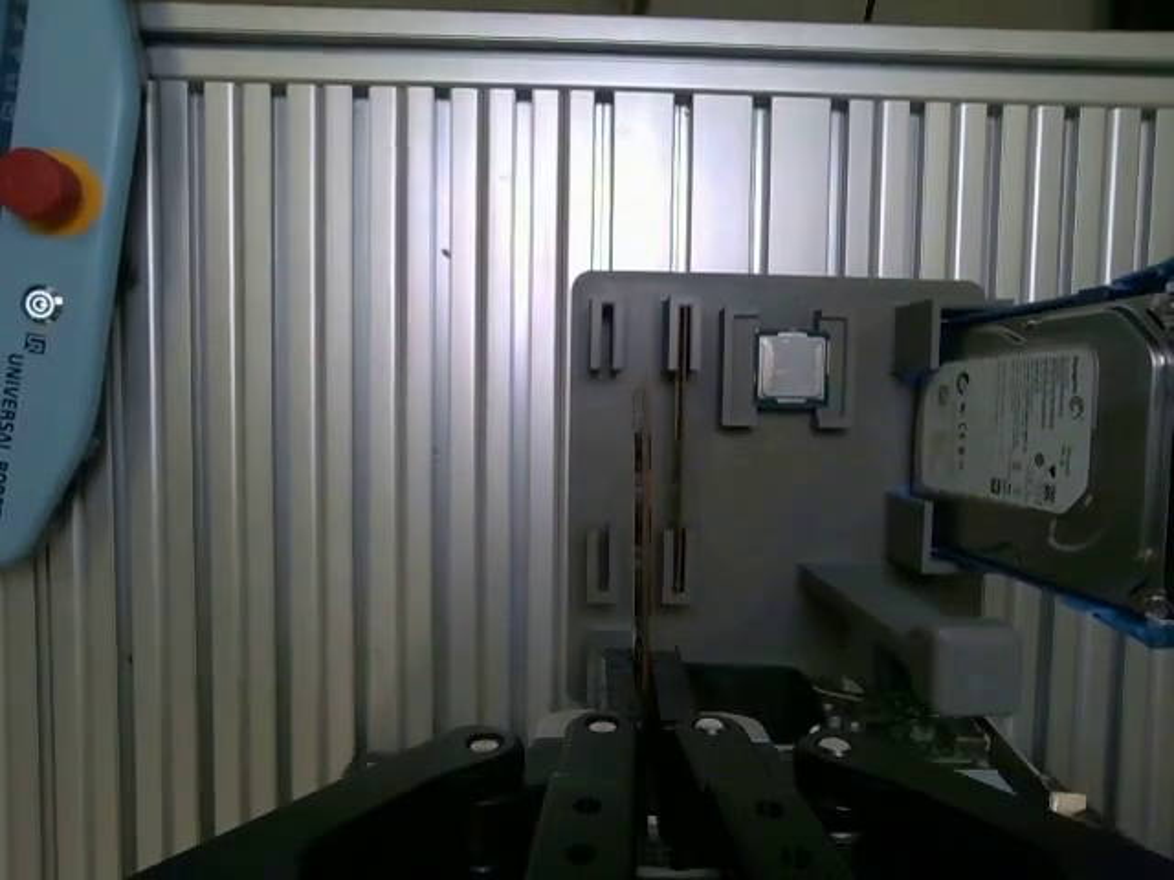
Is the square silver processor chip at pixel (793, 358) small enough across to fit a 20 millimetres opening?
No.
